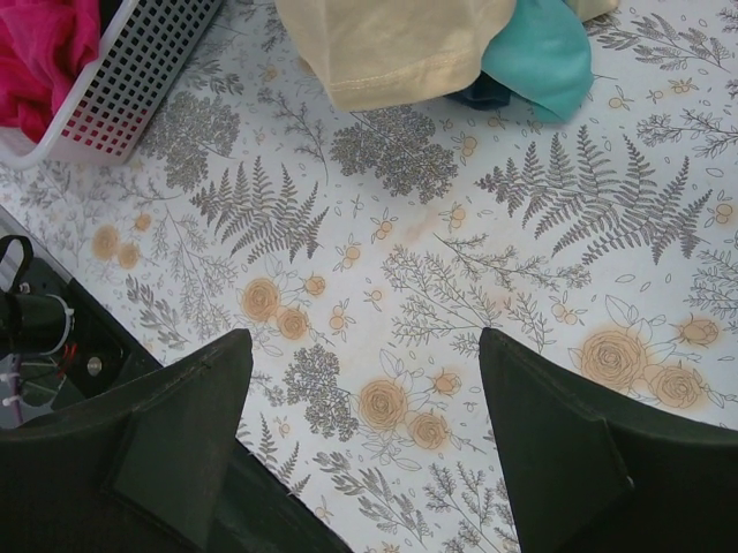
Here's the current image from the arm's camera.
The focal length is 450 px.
<question>Which sits closer to the camera, the surface at (473, 530) or the surface at (242, 320), in this frame?</question>
<answer>the surface at (473, 530)</answer>
<question>By what amount is the surface at (344, 278) deeper than the surface at (145, 421)? Round it.</question>
<answer>31 cm</answer>
<question>how far away is the surface at (449, 520) from the camera in this shot
Round it.</question>
<answer>33 cm</answer>
<question>Is the camera more than 60 cm away from the surface at (235, 478)?</question>
<answer>no</answer>
<question>Please report the distance between the lens and the surface at (300, 431). Round it.</question>
<answer>39 cm</answer>
<question>Compute the norm of the vector from the surface at (145, 421) to the surface at (449, 520). Round it.</question>
<answer>31 cm</answer>
